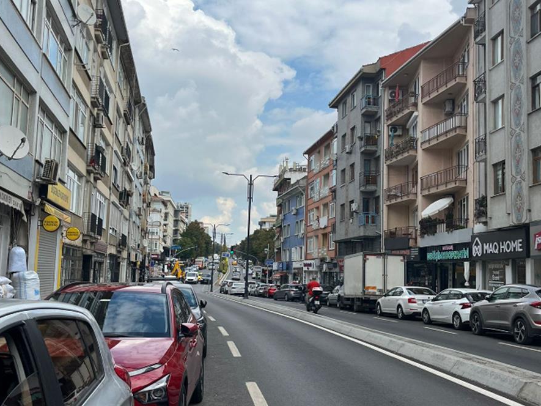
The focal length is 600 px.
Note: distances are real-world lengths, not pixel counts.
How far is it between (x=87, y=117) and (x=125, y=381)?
25.4 metres

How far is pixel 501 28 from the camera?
1083 inches

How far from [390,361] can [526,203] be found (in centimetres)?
1551

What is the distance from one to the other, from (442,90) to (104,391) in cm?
3421

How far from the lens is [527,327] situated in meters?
16.3

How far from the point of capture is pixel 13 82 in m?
15.6

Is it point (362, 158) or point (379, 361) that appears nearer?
point (379, 361)

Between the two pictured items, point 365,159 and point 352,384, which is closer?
point 352,384

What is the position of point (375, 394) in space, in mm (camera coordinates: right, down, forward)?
(1475, 2682, 8443)

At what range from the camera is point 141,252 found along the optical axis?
62.8 m

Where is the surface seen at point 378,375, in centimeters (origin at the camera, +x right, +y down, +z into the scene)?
(179, 287, 1003)

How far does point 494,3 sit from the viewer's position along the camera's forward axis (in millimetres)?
28408

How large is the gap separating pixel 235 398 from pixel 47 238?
14.4 m

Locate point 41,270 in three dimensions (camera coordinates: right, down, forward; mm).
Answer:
(-7716, 2274, 20029)

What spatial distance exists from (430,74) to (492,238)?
564 inches

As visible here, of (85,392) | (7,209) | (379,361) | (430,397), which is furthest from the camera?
(7,209)

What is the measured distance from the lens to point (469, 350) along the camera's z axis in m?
14.2

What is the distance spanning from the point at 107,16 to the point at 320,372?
27.0 m

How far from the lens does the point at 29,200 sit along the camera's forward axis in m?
17.2

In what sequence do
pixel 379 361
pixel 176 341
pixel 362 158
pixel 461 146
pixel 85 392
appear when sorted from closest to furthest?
1. pixel 85 392
2. pixel 176 341
3. pixel 379 361
4. pixel 461 146
5. pixel 362 158

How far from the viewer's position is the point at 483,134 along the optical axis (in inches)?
1155

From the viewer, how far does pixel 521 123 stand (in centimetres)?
2520

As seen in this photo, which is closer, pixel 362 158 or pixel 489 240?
pixel 489 240
